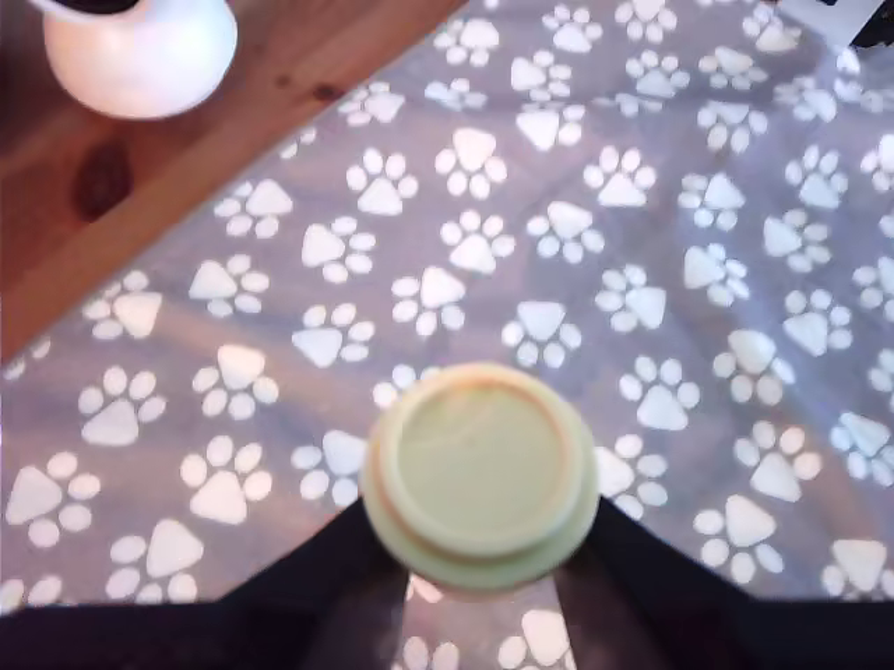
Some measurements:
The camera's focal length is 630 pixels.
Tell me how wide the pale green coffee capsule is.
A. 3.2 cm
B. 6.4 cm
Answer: A
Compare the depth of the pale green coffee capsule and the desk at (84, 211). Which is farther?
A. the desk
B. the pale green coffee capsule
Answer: A
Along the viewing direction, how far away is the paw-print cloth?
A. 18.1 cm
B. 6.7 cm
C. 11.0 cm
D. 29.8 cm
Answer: D
